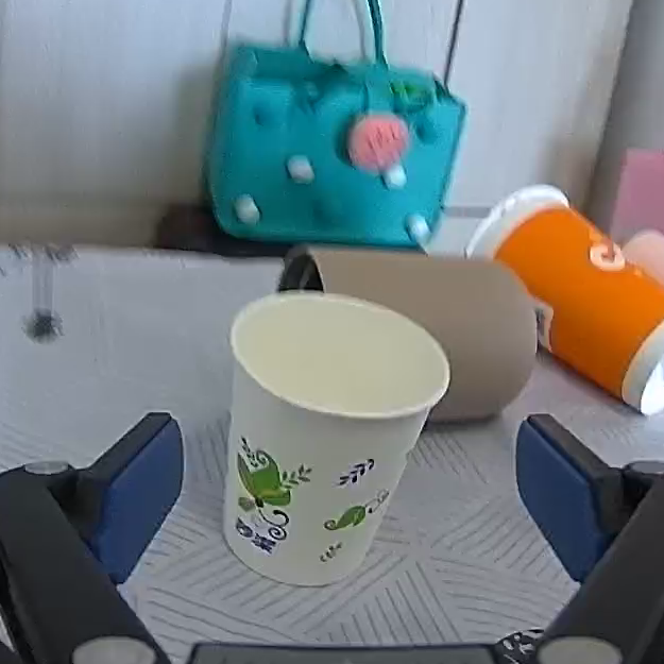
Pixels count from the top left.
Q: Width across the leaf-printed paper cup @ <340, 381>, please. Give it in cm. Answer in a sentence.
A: In reality, the leaf-printed paper cup @ <340, 381> is 5.4 cm wide.
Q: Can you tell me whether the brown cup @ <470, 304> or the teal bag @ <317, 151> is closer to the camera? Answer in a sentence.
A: Of the brown cup @ <470, 304> and the teal bag @ <317, 151>, the camera is closer to the brown cup.
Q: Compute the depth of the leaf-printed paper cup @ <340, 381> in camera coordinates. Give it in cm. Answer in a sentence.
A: In camera coordinates, the leaf-printed paper cup @ <340, 381> has a depth of 24.5 cm.
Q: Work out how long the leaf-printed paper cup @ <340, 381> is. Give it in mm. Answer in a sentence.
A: In real life, the leaf-printed paper cup @ <340, 381> is about 96 mm long.
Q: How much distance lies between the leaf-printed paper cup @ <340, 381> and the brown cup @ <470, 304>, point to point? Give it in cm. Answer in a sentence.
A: The distance of the leaf-printed paper cup @ <340, 381> from the brown cup @ <470, 304> is about 10.3 cm.
